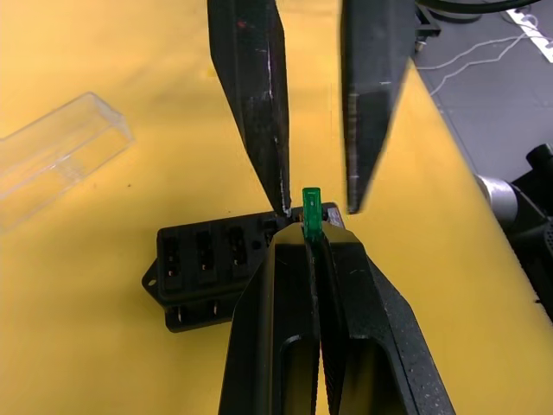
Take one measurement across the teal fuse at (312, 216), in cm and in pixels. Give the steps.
Physical size ≈ 1.3 cm
Endpoints: (312, 187), (313, 240)
Apparent size = √((313 - 312)² + (240 - 187)²) = 53 px
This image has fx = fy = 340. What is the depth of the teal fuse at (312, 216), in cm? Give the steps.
Depth = focal length · physical size / apparent size = 340 · 1.3 / 53 = 8.3 cm
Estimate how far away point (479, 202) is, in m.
0.213
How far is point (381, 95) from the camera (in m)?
0.071
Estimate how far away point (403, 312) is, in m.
0.063
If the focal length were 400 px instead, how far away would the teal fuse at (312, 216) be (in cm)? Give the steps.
Depth = focal length · physical size / apparent size = 400 · 1.3 / 53 = 9.8 cm
